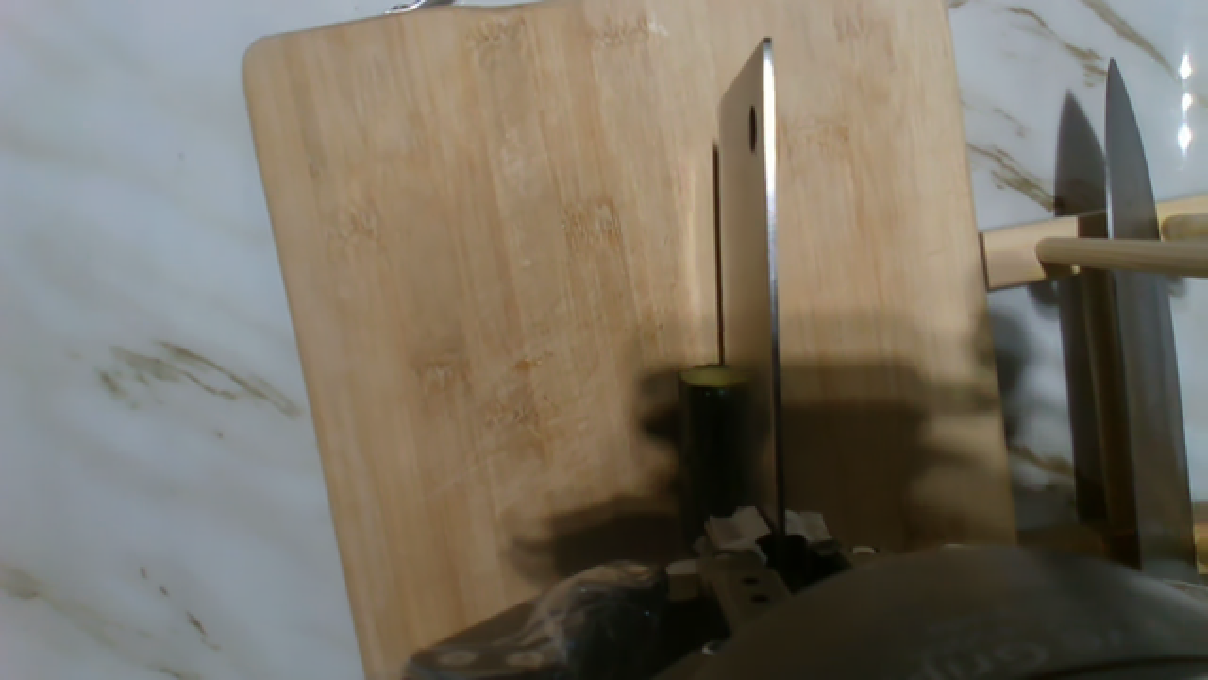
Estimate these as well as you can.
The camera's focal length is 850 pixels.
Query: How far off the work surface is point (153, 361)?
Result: 0.0 cm.
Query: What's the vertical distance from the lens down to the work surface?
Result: 31.1 cm.
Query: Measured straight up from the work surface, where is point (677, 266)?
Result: 1.8 cm.
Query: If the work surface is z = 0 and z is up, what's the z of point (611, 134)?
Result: 1.8 cm.
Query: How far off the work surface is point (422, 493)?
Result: 1.8 cm.
